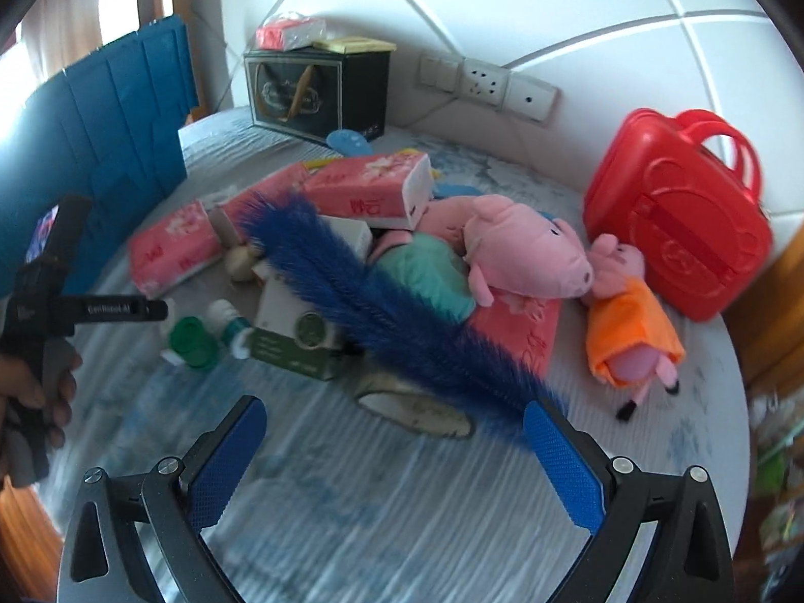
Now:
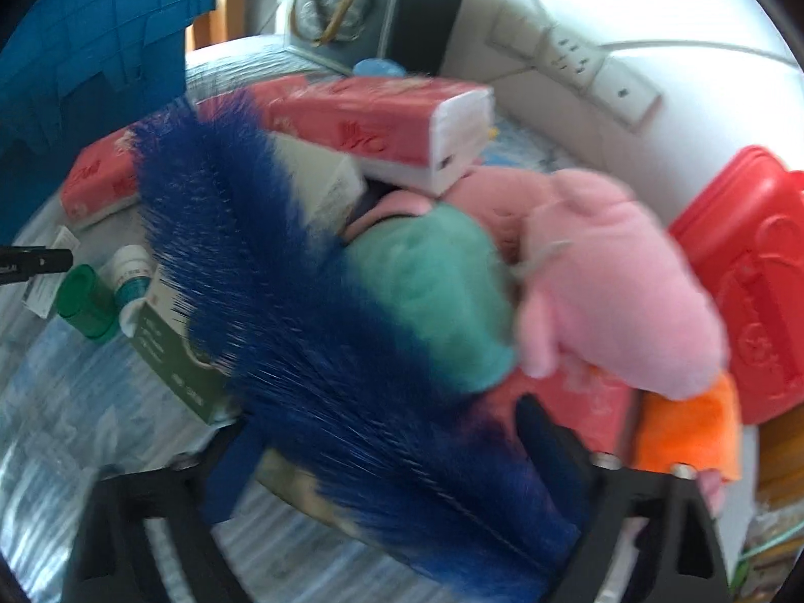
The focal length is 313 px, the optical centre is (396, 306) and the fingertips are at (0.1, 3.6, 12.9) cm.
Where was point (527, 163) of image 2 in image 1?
[467, 180]
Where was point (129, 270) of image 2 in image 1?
[228, 315]
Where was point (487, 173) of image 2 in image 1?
[438, 207]
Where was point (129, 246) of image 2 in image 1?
[218, 301]
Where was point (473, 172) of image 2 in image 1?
[429, 208]
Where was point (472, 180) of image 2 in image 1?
[429, 214]
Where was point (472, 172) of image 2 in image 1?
[429, 208]
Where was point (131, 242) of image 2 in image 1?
[216, 299]
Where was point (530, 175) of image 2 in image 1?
[464, 200]
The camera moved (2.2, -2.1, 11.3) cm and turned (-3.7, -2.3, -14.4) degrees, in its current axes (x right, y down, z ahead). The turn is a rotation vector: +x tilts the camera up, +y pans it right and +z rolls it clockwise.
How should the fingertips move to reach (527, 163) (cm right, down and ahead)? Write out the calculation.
In image 1: (467, 180)
Lens distortion: too large to triangulate
Depth by eye ≈ 27.6 cm
Right of the camera ≈ 13.4 cm
Down from the camera ≈ -14.6 cm
From the fingertips = (right, down, depth) - fingertips = (13.4, -14.6, 27.6) - (0.1, 3.6, 12.9) = (13.3, -18.2, 14.7) cm
Between the fingers? no
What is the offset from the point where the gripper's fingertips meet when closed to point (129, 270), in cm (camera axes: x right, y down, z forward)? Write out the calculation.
In image 1: (228, 315)
Lens distortion: too large to triangulate
Depth by eye ≈ 14.3 cm
Right of the camera ≈ -16.8 cm
Down from the camera ≈ -2.3 cm
From the fingertips = (right, down, depth) - fingertips = (-16.8, -2.3, 14.3) - (0.1, 3.6, 12.9) = (-16.9, -5.9, 1.4) cm
Between the fingers? no
